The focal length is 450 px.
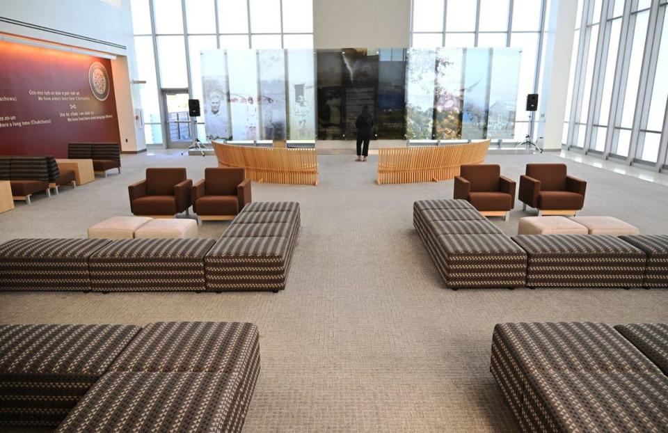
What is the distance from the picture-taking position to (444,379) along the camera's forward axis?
3.22 meters

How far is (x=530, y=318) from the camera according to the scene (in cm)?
407

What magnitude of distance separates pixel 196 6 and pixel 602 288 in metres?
16.7

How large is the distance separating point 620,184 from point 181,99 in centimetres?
1519

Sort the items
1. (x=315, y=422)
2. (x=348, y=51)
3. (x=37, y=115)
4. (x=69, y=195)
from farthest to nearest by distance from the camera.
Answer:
(x=348, y=51) > (x=37, y=115) > (x=69, y=195) > (x=315, y=422)

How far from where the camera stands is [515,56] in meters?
15.5

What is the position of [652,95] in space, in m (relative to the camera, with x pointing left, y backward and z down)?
(-8.82, -12.48, -3.36)

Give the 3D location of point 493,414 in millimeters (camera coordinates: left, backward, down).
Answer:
(-1019, -2877, 1263)

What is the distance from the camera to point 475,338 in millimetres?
3746

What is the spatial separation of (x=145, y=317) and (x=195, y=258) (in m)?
0.74

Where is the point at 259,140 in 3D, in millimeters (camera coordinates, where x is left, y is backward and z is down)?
(2709, -16328, -2760)

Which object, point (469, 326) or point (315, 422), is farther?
point (469, 326)

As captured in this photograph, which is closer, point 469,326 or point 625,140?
point 469,326

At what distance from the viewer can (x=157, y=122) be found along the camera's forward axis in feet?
59.2

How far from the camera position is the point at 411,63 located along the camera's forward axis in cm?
1527

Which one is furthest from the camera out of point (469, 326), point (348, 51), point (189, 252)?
point (348, 51)

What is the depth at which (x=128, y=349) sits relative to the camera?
2.78 m

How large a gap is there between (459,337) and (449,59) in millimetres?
13671

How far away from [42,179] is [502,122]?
46.0 feet

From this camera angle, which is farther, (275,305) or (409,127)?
(409,127)

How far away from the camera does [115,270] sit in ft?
15.3

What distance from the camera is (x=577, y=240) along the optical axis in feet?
16.0

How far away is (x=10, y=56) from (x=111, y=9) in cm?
490
